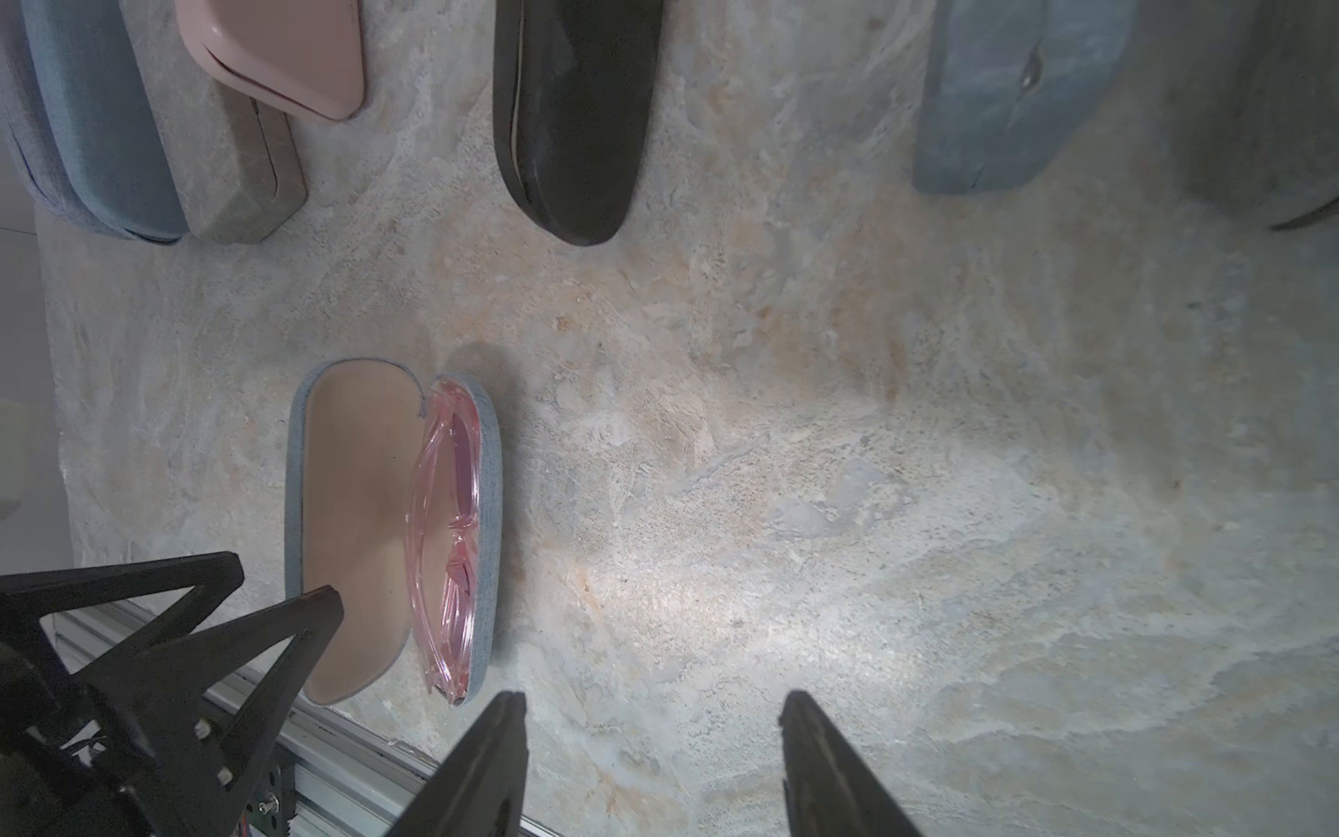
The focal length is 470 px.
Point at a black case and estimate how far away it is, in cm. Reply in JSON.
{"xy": [574, 50], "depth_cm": 16.2}
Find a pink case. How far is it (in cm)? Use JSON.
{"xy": [281, 50], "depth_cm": 23.0}
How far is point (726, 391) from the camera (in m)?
0.197
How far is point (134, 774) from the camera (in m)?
0.146
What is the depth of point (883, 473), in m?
0.176
